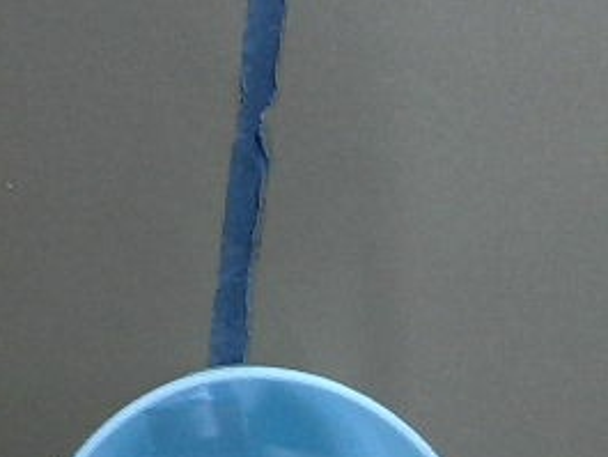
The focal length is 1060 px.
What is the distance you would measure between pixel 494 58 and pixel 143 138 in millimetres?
89

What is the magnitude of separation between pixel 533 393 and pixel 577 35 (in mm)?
87

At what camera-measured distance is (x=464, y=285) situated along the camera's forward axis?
0.880ft

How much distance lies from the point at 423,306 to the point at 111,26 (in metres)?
0.103

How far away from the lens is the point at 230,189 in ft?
0.860

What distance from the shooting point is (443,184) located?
268mm

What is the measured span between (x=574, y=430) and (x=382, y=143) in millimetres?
81

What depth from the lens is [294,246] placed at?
0.264 m

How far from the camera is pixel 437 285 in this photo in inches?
10.53

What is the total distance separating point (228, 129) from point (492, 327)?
7.9 cm

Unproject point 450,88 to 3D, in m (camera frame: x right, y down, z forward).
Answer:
(0.036, -0.035, 0.268)

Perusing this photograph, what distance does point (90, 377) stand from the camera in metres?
0.259

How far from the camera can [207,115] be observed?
0.858ft

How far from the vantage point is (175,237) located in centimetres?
26.1

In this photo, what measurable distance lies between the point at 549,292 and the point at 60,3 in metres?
0.139

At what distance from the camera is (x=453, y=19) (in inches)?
10.54

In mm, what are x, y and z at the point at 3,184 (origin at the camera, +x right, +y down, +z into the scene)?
(-74, -10, 256)

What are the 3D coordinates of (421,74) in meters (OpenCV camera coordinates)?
(0.029, -0.038, 0.267)
